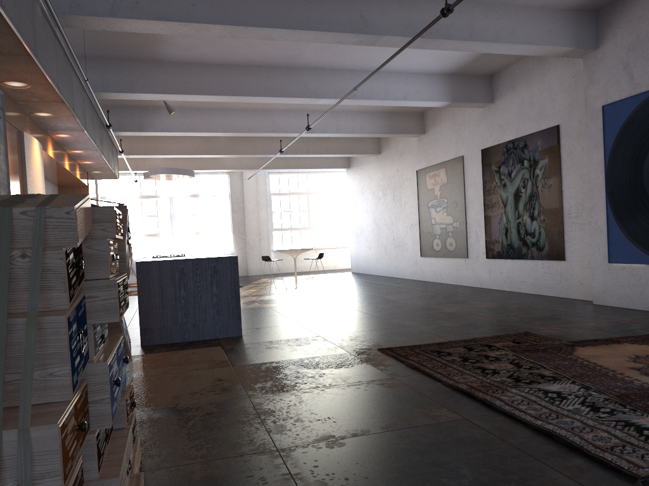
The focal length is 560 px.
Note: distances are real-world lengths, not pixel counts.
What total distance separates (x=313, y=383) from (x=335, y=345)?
154 cm

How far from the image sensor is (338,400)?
3.76 m

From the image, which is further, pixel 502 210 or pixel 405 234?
pixel 405 234

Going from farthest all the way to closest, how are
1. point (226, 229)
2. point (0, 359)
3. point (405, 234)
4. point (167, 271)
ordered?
1. point (226, 229)
2. point (405, 234)
3. point (167, 271)
4. point (0, 359)

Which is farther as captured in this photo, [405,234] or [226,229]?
[226,229]

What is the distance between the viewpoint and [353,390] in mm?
3994

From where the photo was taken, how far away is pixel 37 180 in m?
6.44

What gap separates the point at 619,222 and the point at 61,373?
7.26 m

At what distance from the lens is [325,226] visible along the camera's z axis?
70.6 ft

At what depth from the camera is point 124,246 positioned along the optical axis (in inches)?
95.4

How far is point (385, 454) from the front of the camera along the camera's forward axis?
9.12 ft

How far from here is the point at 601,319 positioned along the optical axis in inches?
256

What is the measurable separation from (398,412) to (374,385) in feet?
2.29

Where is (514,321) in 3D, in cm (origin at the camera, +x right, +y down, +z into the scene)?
(199, 79, 669)

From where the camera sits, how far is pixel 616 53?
723 cm

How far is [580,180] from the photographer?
27.3ft

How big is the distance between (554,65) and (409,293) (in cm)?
464

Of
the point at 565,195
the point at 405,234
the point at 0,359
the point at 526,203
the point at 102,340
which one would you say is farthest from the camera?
the point at 405,234

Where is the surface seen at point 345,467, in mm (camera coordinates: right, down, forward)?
(-12, 1003, 2651)

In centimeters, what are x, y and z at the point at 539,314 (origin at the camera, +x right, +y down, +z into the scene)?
(244, 76, 720)

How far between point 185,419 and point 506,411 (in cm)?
197

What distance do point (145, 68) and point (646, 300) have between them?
777 centimetres

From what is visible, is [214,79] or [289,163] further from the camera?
[289,163]
